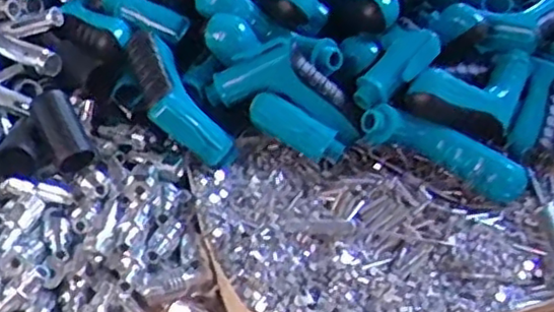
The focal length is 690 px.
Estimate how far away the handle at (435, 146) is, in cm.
62.0
